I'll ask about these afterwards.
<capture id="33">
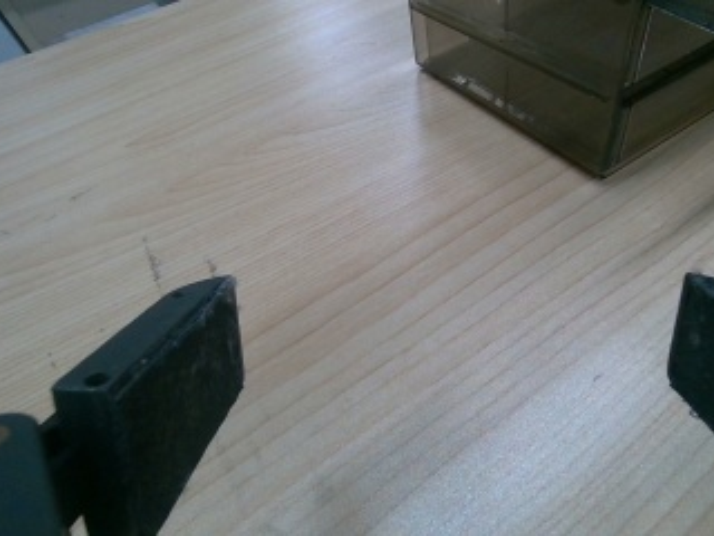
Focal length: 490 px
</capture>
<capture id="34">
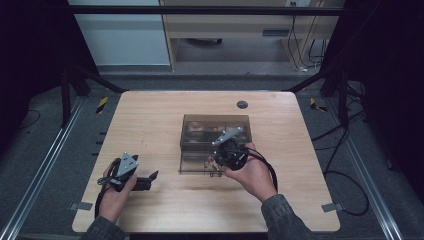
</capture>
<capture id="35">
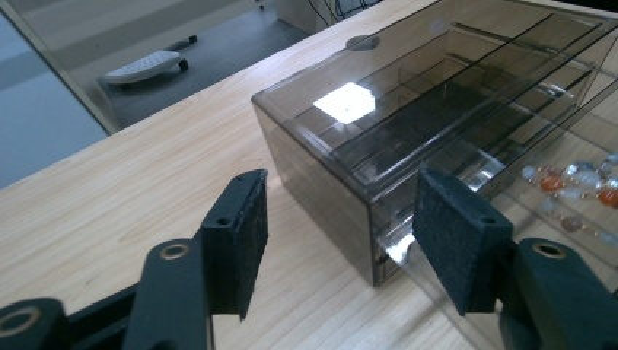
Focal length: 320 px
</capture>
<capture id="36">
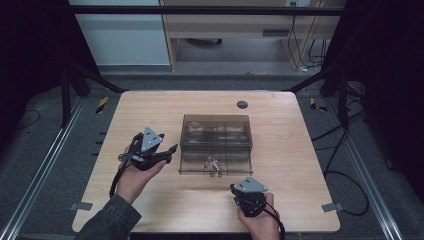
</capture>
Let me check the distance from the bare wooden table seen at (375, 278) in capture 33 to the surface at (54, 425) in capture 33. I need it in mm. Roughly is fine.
126
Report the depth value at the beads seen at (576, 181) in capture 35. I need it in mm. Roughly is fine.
253
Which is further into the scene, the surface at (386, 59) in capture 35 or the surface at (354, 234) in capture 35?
surface at (386, 59) in capture 35
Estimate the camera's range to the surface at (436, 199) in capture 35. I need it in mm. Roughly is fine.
90
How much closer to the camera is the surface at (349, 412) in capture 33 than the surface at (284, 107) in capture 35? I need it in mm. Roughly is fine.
105
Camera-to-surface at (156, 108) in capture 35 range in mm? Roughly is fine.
1561
